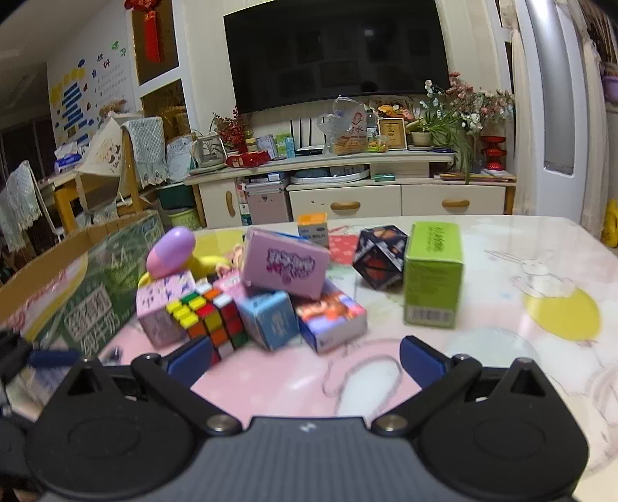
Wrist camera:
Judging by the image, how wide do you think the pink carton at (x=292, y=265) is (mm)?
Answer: 46 millimetres wide.
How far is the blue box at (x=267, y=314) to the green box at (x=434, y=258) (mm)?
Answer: Estimated: 139 millimetres.
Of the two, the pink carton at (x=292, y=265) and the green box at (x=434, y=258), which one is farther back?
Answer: My answer is the pink carton.
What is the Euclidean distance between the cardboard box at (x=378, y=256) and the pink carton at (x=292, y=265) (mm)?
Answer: Roughly 87 millimetres in a straight line.
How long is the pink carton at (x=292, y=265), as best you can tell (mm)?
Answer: Approximately 71 millimetres.
